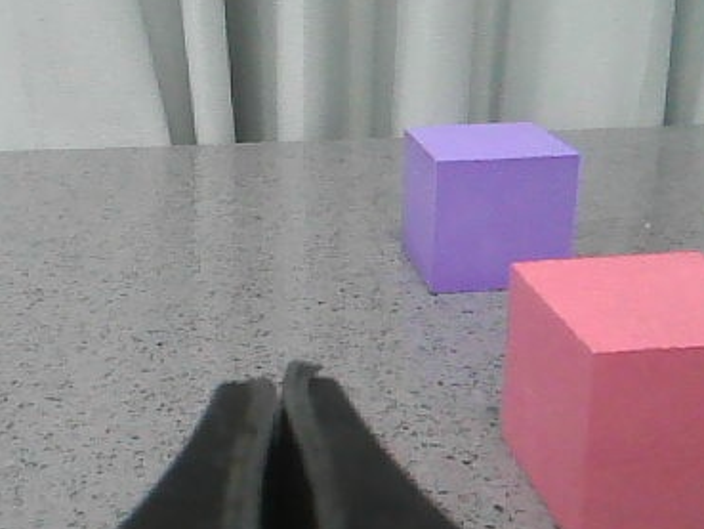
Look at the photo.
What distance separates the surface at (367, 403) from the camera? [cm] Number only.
32.4
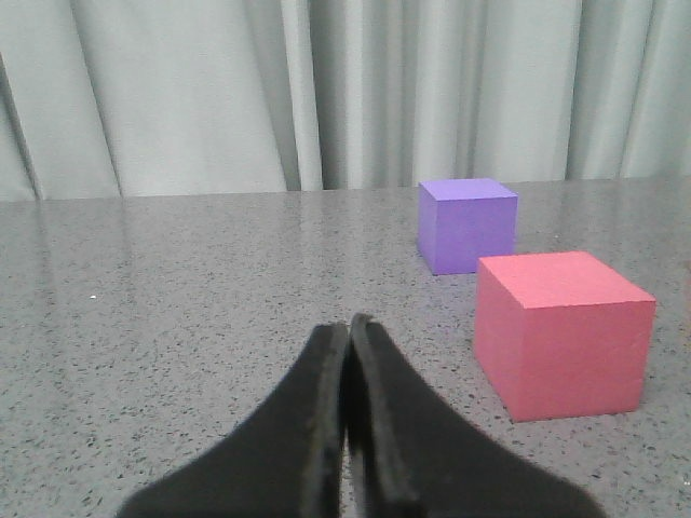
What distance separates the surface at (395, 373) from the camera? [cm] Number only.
9.2
